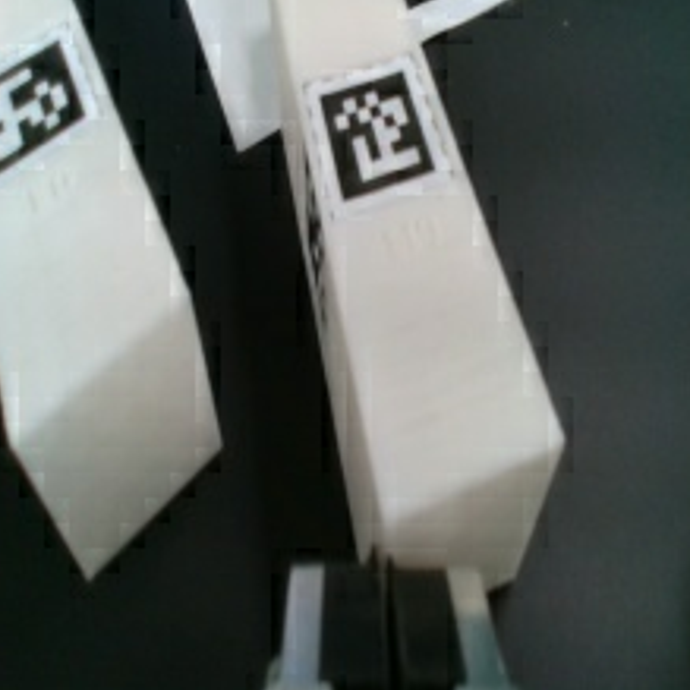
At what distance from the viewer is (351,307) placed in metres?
0.087

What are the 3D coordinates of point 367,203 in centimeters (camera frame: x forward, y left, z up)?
(9.7, -0.4, 1.6)

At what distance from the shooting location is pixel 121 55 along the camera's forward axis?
163mm

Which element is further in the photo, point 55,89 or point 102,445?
point 55,89

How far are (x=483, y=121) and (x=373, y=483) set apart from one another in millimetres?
98

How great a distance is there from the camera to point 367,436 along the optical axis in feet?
0.255

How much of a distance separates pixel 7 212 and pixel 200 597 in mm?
55

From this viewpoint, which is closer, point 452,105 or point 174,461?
point 174,461

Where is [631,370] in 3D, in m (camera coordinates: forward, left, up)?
(0.119, -0.069, -0.003)

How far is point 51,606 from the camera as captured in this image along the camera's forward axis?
3.94 inches

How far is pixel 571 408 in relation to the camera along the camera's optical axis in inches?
4.54

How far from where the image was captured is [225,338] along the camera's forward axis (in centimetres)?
12.3

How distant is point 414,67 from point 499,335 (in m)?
0.045

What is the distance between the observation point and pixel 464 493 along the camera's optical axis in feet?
0.249

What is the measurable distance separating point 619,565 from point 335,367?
0.063m

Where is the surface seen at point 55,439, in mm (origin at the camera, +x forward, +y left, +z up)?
(83, 48, -9)

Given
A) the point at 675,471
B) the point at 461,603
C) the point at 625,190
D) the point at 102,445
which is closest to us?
the point at 461,603

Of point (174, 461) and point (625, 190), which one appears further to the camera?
point (625, 190)

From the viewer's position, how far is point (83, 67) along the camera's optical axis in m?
0.113

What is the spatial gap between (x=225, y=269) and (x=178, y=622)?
5.3cm

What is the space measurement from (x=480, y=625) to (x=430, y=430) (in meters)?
0.019

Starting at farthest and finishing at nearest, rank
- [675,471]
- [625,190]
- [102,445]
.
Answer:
[625,190] → [675,471] → [102,445]

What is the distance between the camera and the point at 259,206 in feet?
0.456
